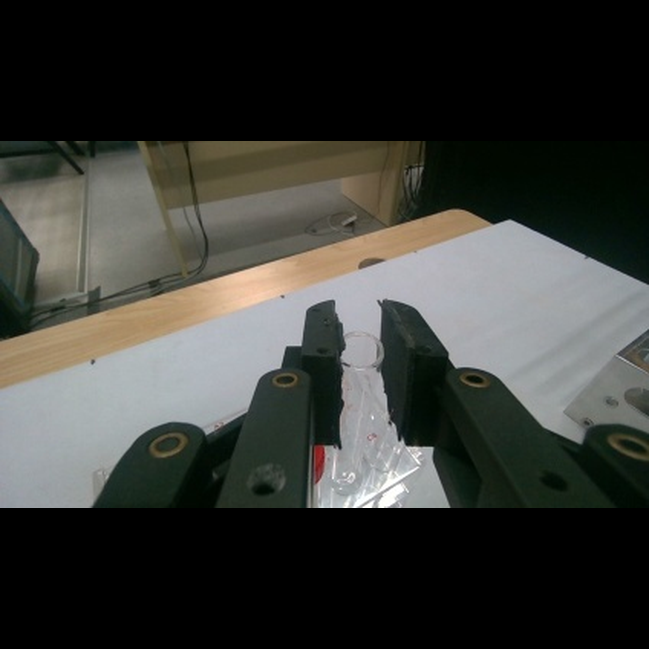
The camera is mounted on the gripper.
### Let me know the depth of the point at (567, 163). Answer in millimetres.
877

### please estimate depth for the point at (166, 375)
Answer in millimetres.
303

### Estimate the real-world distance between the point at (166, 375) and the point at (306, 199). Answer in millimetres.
2115

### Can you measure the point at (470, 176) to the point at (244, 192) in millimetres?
907

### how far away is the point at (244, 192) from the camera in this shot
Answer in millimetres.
1432

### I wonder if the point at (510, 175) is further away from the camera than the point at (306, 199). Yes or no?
no

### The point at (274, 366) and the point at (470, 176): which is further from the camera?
point at (470, 176)

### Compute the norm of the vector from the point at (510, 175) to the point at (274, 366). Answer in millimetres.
1093

